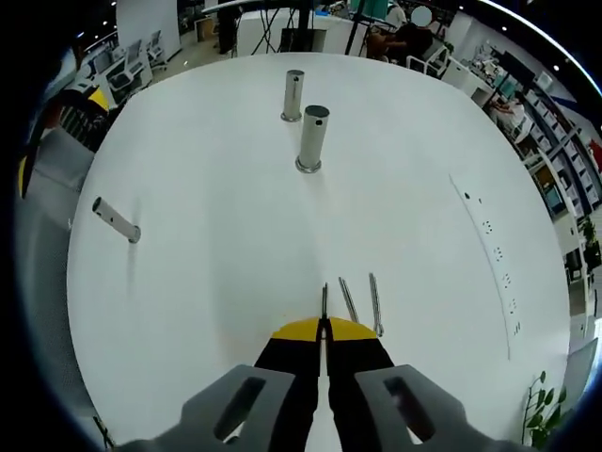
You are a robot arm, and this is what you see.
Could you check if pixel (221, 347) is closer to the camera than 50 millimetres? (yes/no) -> No.
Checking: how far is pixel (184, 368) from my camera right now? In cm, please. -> Roughly 10.3 centimetres.
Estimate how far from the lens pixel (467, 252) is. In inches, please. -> Roughly 7.0 inches.
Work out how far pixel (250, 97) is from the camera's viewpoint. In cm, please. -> Roughly 23.5 centimetres.
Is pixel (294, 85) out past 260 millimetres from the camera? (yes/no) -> No.
